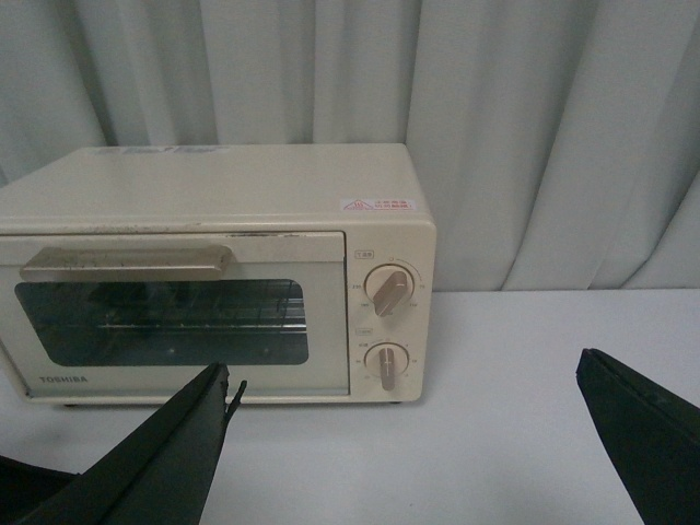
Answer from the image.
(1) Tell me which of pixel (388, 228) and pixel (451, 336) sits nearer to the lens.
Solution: pixel (388, 228)
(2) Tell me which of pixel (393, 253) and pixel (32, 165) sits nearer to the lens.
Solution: pixel (393, 253)
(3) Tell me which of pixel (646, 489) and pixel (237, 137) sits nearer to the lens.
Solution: pixel (646, 489)
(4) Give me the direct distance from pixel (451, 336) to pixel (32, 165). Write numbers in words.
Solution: fifty centimetres
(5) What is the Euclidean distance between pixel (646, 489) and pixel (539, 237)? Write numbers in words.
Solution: forty-seven centimetres
